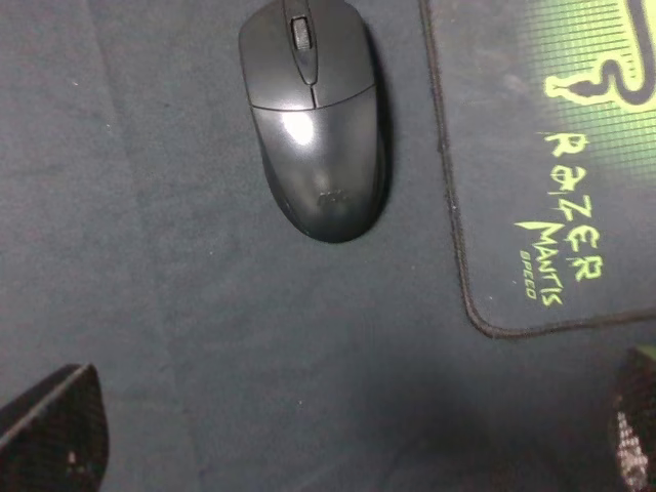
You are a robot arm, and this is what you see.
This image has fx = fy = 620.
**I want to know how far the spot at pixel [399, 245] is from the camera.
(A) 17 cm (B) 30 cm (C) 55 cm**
B

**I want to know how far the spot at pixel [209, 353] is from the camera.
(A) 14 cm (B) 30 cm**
B

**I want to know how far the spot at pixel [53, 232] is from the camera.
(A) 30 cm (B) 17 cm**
A

